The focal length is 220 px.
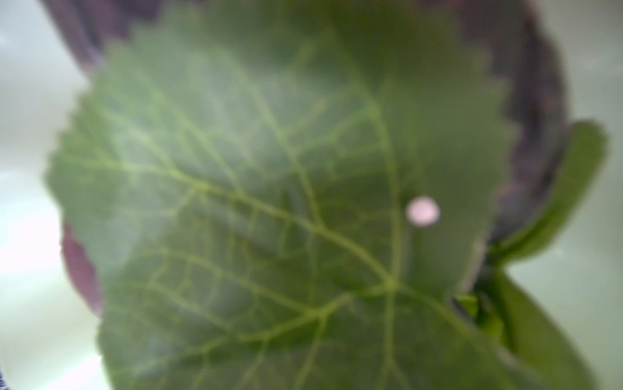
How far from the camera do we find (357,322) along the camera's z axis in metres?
0.041

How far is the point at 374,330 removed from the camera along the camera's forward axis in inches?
1.61

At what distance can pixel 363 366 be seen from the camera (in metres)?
0.068
